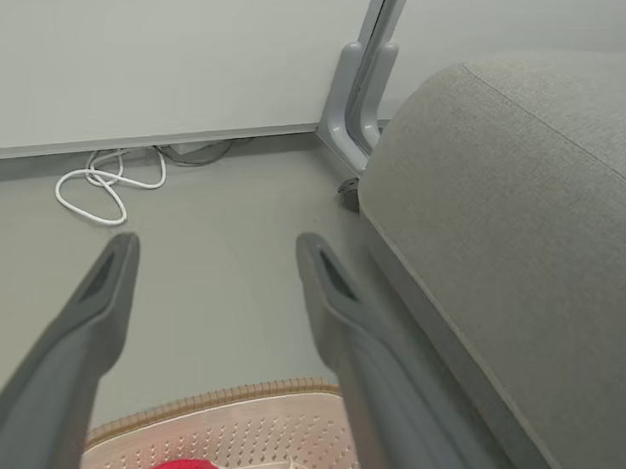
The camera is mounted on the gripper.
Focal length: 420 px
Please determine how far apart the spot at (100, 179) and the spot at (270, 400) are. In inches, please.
Close to 20.5 in.
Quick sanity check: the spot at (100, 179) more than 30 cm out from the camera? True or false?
True
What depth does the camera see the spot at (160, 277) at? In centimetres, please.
Its depth is about 57.6 cm.
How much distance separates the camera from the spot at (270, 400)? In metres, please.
Depth: 0.350 m.
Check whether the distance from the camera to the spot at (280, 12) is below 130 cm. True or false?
True
